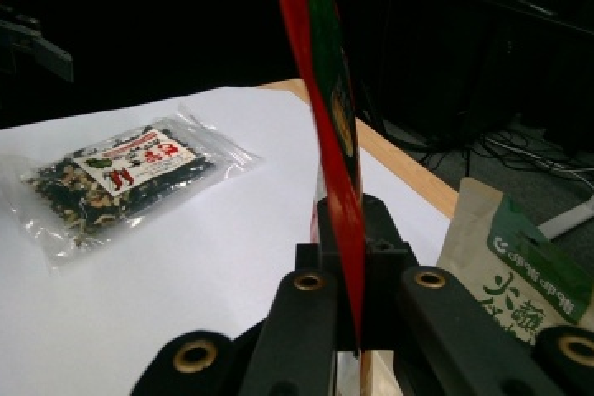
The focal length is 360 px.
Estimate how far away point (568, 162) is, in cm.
182.1
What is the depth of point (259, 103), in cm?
65.8
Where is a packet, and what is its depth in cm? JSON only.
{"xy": [81, 198], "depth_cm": 41.2}
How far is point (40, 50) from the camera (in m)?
0.33
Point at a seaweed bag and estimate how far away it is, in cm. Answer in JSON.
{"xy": [538, 292], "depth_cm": 22.2}
